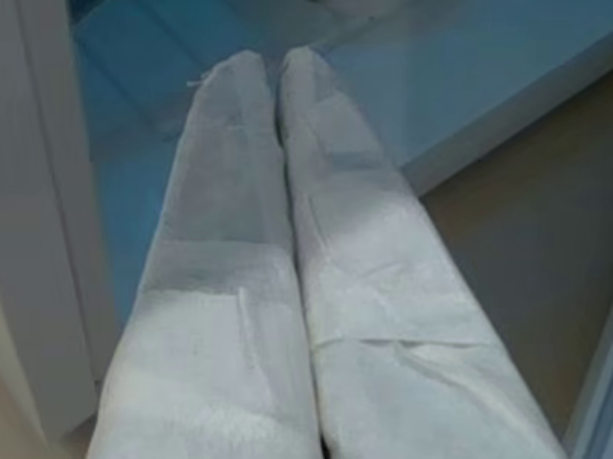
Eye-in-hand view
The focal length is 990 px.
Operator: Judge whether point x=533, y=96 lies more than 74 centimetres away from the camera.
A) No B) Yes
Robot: A) No
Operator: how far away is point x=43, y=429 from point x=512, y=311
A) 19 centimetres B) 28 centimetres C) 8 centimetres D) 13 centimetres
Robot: A) 19 centimetres
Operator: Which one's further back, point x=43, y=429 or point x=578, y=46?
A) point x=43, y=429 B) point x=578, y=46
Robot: B) point x=578, y=46
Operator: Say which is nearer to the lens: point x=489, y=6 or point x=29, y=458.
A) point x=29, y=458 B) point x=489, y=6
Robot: A) point x=29, y=458
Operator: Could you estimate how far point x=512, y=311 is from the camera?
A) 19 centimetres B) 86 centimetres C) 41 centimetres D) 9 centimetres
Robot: C) 41 centimetres
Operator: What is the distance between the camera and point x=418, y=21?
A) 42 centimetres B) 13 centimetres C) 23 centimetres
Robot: A) 42 centimetres
